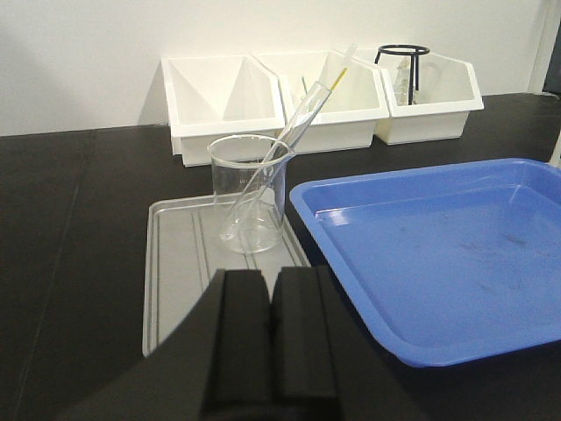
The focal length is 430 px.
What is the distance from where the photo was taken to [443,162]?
61.8cm

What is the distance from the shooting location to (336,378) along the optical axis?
0.074 m

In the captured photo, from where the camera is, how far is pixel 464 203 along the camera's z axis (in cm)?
50.6

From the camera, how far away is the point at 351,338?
3.40 inches

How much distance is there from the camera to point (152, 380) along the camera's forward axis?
0.228 ft

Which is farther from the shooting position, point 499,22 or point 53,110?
point 499,22

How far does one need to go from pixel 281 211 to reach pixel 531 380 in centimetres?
23.7

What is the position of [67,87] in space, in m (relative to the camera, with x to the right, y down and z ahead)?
(-0.333, -0.172, 0.718)

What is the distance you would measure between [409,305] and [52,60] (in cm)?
64.8

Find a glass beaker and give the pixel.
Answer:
(250,197)

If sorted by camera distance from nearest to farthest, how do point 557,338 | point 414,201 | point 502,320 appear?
point 557,338 < point 502,320 < point 414,201

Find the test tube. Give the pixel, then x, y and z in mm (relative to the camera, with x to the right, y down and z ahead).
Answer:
(289, 141), at (18, -47, 406)

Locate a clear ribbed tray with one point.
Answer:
[176,264]

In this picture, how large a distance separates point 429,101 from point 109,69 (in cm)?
55.2

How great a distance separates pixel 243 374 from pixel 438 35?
903 millimetres

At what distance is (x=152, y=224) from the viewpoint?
0.469 metres

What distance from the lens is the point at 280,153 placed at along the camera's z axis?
1.350ft

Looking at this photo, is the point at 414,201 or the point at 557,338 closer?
the point at 557,338

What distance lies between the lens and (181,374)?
0.233 ft

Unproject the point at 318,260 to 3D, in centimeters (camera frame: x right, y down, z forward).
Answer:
(4.6, 6.7, 41.3)
